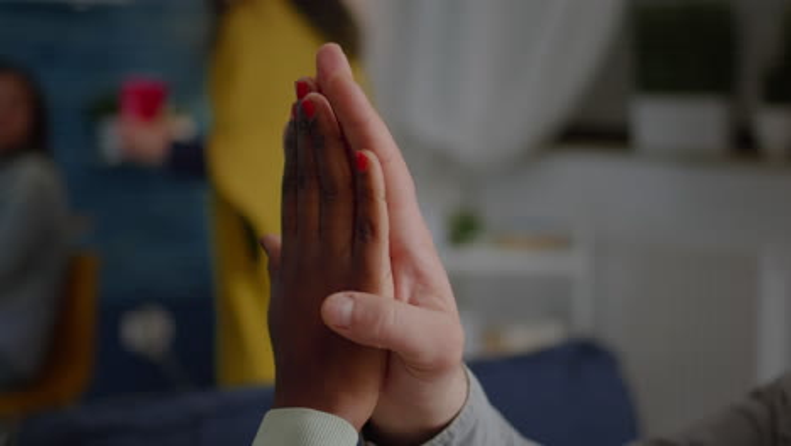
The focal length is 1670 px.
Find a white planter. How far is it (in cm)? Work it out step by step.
Position in the image: (681, 125)
Edges: (631, 124), (729, 129)
Size in the image = √((729 - 631)² + (129 - 124)²) = 98 px
Actual size ≈ 20.0 cm
Distance = focal length · actual size / size in the image = 1670 · 20.0 / 98 = 340.8 cm
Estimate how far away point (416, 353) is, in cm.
72.7
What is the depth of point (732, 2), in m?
3.394
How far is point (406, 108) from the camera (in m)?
3.721
